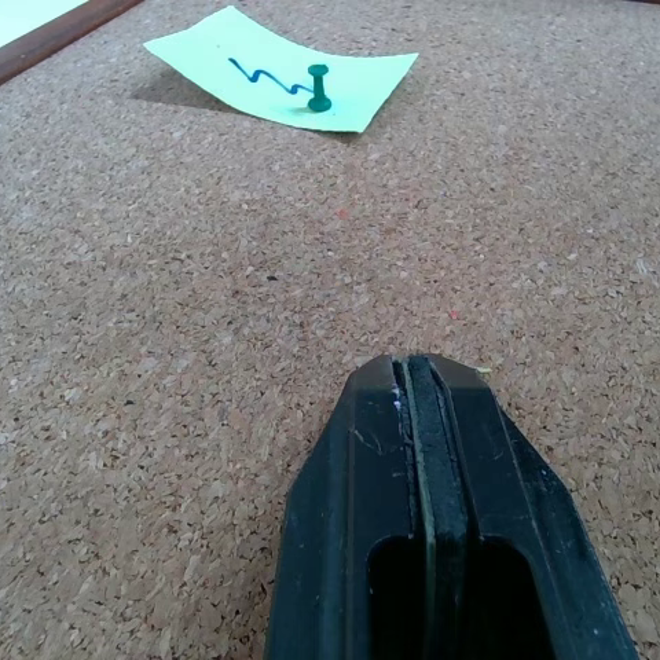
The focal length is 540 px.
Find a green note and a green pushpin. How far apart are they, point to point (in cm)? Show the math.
Green note: pixel (359, 83), depth ≈ 19.2 cm
Green pushpin: pixel (319, 102), depth ≈ 17.9 cm
Offset across the image ≈ 1.8 cm
Depth offset = 19.2 − 17.9 = 1.3 cm
Distance = √(offset across the image² + depth offset²) = √(1.8² + 1.3²) = 2.2 cm
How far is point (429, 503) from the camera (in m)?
0.063
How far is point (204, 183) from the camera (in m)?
0.154
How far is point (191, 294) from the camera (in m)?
0.125
